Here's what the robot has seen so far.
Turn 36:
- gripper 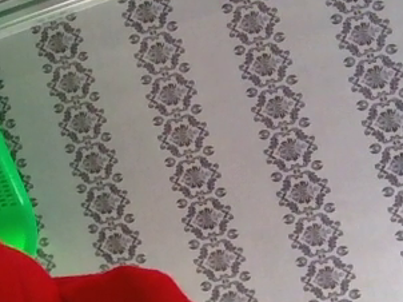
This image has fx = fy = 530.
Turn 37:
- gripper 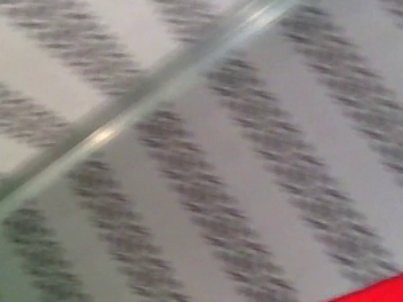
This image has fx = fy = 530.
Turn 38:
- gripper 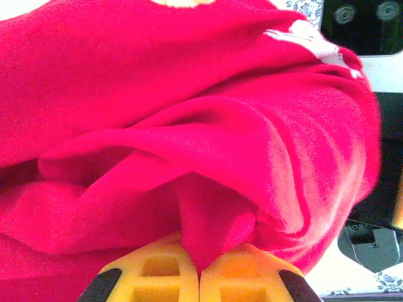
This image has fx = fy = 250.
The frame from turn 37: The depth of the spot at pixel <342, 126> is 75.2 cm.
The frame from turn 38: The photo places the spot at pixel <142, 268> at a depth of 6.7 cm.
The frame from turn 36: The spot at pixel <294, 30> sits 71.2 cm from the camera.
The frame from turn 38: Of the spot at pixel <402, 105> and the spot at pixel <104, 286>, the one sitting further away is the spot at pixel <402, 105>.
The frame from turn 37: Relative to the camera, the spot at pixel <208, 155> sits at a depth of 78.6 cm.
